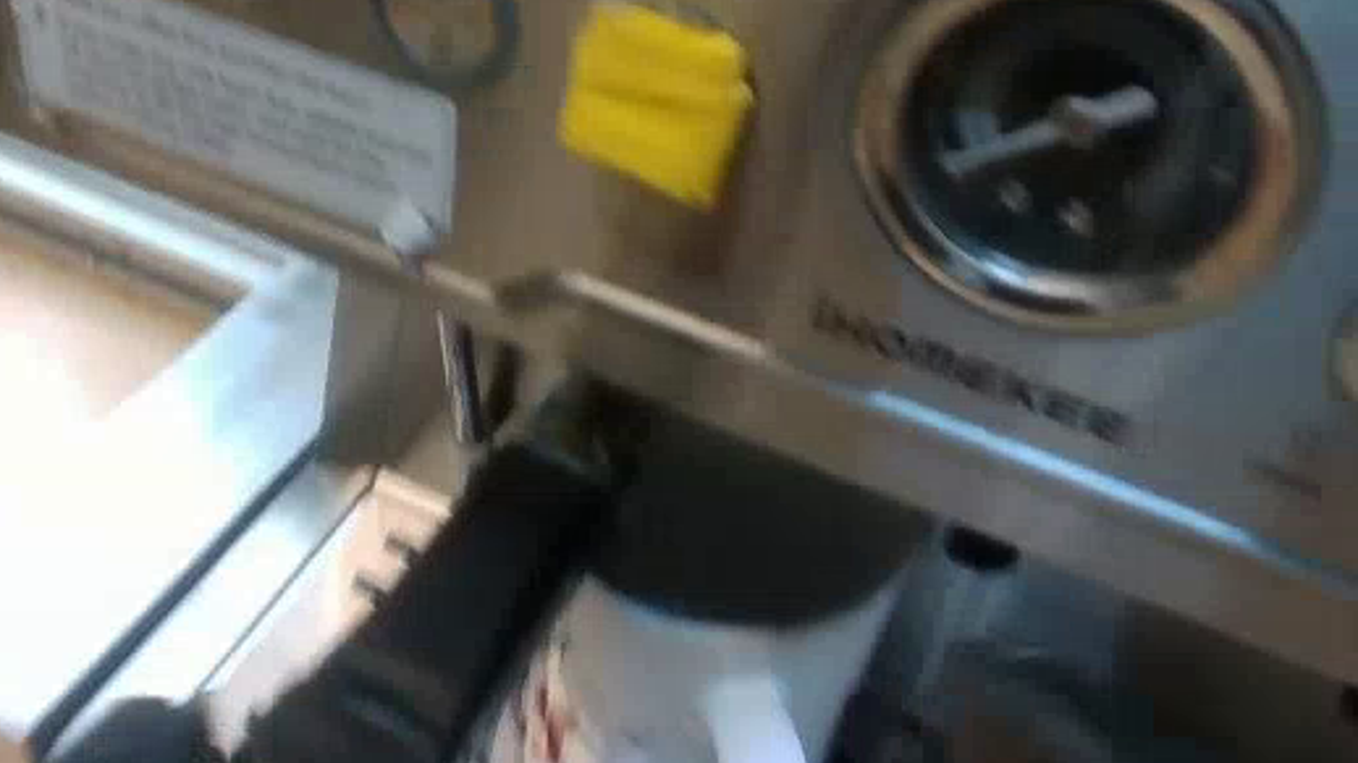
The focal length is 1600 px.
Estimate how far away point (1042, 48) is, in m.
0.169
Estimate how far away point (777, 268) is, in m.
0.199
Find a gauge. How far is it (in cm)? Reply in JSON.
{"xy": [1086, 145], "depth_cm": 17.4}
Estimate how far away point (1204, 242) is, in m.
0.174
